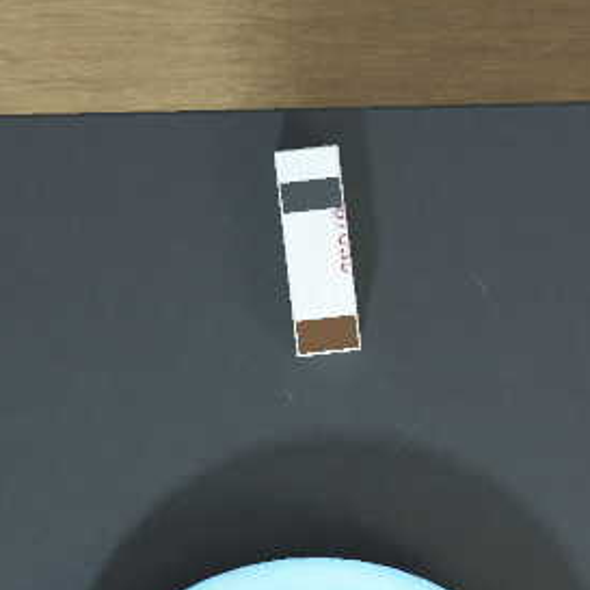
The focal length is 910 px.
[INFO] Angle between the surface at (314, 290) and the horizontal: 0°
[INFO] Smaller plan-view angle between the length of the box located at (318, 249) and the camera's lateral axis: 83°
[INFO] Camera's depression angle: 88°
